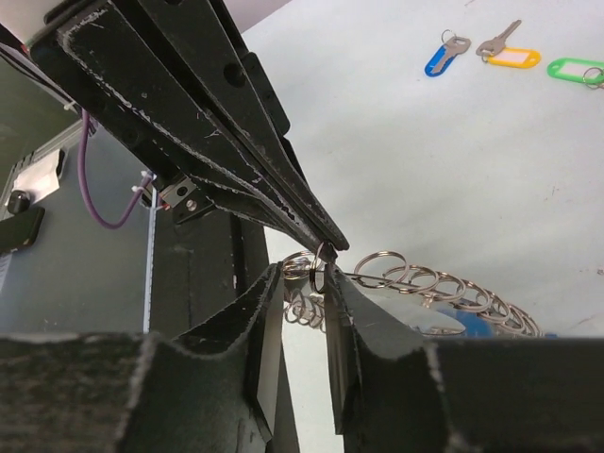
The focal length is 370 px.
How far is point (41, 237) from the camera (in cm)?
63.8
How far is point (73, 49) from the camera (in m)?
0.117
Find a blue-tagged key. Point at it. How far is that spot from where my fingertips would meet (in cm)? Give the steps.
Where the fingertips would meet: at (303, 270), depth ≈ 14.9 cm
Blue-tagged key: at (458, 44), depth ≈ 39.9 cm
Ahead = object depth - fingertip depth = 39.9 - 14.9 = 25.0 cm
Right of the fingertips ≈ 16.7 cm
Down from the fingertips ≈ -21.8 cm
Straight-line distance = sqrt(ahead^2 + right^2 + down^2) = sqrt(25.0^2 + 16.7^2 + (-21.8)^2) = 37.1 cm
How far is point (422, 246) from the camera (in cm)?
31.6
